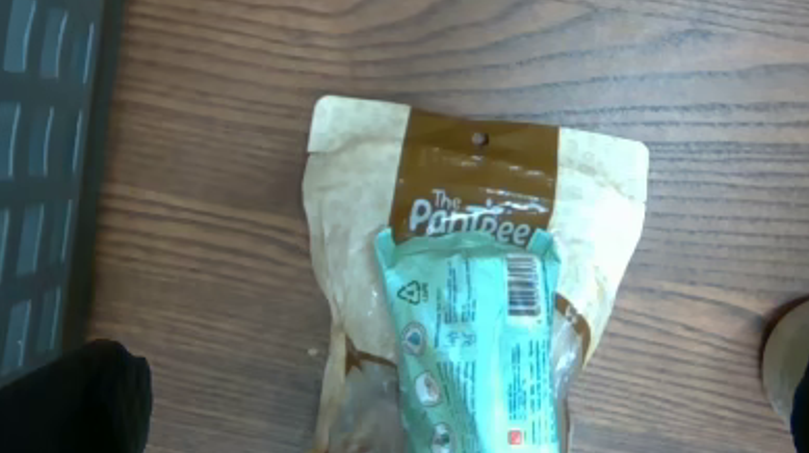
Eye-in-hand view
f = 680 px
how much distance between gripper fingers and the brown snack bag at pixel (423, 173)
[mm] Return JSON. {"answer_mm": 199}
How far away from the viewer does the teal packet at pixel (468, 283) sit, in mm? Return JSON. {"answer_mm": 266}
